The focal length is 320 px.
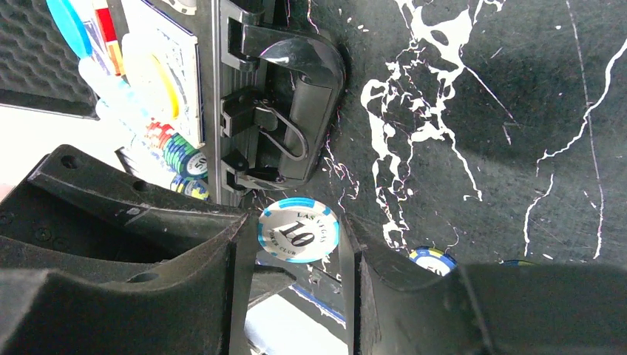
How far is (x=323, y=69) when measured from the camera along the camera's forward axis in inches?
6.89

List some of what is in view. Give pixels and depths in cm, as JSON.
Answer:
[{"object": "poker chip", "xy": [298, 231], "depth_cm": 15.1}, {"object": "black plastic case", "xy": [216, 89], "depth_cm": 19.4}]

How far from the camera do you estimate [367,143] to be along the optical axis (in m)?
0.21

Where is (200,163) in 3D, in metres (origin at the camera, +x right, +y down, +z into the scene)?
(-0.098, -0.015, 0.278)

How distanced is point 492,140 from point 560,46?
47 mm

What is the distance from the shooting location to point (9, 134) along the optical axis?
1.726ft

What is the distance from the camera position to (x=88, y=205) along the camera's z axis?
15.5cm

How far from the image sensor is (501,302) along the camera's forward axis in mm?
31

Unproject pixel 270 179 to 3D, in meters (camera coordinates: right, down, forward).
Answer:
(-0.035, -0.001, 0.255)

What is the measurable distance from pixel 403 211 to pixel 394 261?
14.0cm

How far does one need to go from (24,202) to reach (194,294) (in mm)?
127

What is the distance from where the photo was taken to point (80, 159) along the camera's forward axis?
15.6cm

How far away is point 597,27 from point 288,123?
0.496 ft

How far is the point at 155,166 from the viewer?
1.061 ft

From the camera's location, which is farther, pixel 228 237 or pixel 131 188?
pixel 131 188

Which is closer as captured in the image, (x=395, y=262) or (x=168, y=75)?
(x=395, y=262)

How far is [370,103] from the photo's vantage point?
19.0cm

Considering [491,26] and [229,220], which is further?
[229,220]
